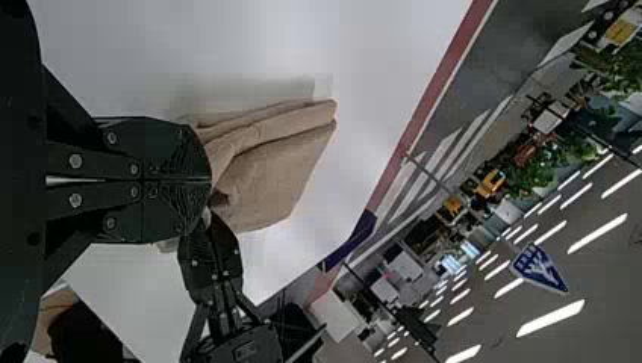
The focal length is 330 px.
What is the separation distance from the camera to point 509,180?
29.711 feet

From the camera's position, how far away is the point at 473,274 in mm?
8863

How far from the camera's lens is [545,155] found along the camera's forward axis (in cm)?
884.9

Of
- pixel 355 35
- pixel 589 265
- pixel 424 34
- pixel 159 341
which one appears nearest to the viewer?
pixel 355 35

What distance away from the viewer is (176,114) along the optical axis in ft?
0.90

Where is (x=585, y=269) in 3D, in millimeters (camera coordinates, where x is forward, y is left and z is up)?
(4877, -3969, -1355)

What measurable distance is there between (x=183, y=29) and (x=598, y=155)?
10922 millimetres

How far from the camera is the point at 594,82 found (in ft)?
23.96

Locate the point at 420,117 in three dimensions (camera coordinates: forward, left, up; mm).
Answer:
(3234, -977, 622)

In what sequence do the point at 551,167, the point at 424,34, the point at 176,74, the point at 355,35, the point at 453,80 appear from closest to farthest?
1. the point at 176,74
2. the point at 355,35
3. the point at 424,34
4. the point at 453,80
5. the point at 551,167

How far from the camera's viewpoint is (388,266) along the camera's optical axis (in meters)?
8.45

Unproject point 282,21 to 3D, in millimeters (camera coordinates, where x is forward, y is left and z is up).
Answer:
(281, 33, 136)

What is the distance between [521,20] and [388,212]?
308.7 centimetres

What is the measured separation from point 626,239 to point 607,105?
4337 mm

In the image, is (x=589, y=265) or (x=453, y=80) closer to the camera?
(x=453, y=80)

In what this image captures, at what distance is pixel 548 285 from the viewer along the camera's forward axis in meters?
2.81

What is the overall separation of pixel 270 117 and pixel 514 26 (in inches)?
150.86

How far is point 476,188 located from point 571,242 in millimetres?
2785

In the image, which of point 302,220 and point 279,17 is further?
point 302,220

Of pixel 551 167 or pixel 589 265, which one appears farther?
pixel 551 167

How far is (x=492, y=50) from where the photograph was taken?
10.860ft

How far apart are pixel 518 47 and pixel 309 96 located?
175.08 inches

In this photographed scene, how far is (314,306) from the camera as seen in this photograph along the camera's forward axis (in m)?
6.03
